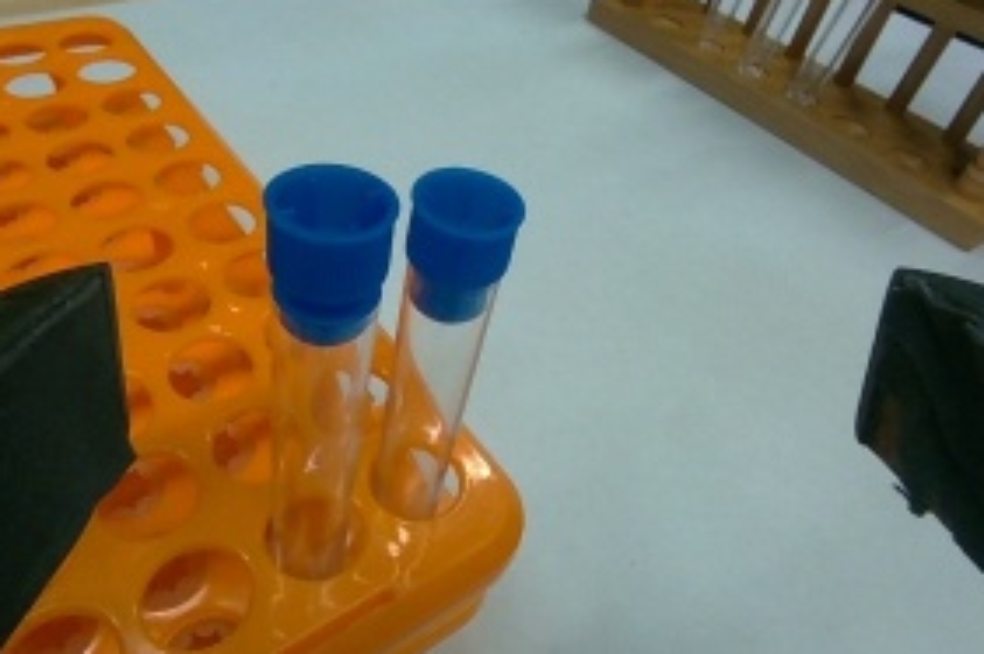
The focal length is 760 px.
[request] For the log: distance between the wooden rack at x=957, y=187 and the blue-capped tube at x=463, y=201? No need to be exact. Write numbers in words.
[reply] thirty-two centimetres
[request] How far does the camera sit from the wooden rack at x=957, y=187? No need to be exact. Write numbers in words.
[reply] thirty-three centimetres
[request] Please, the length of the blue cap at x=330, y=204? No need to be exact. Write numbers in words.
[reply] two centimetres
